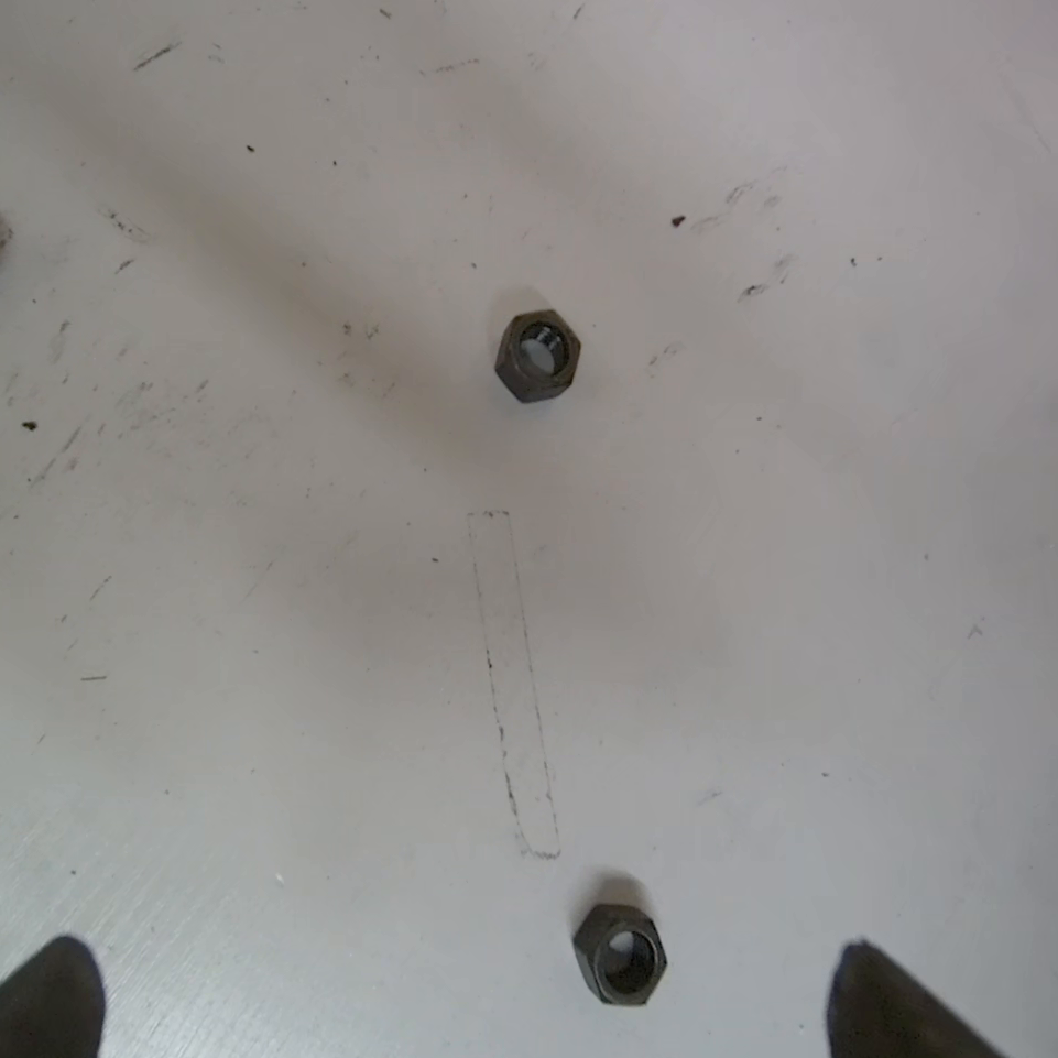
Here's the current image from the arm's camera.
Operator: If I'm looking through this camera, how far away is the black nut near [619, 948]?
Robot: I'd say 7.9 inches.
Operator: How about the black nut near [619, 948], does it exceed 2 inches across?
Robot: No
